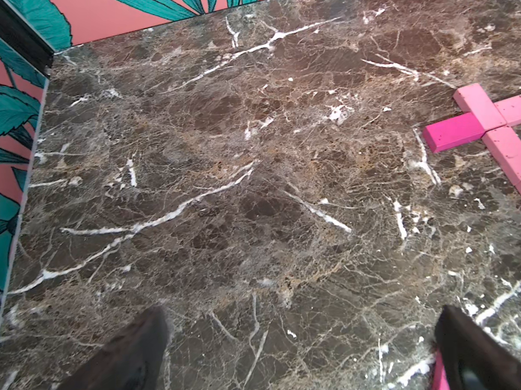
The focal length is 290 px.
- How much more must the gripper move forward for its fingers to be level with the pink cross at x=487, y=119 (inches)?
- 10.1 in
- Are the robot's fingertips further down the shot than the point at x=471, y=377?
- No
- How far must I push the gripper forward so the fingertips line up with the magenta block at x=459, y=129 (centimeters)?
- 24.9 cm
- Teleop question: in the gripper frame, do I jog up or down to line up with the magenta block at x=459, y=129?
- Down
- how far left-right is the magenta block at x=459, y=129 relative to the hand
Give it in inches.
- Right by 7.3 in
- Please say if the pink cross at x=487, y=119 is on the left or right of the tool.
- Right
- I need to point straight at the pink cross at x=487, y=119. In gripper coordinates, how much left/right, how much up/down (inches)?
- Right by 8.7 in, down by 1.0 in
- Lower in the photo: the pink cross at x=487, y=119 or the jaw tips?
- The jaw tips
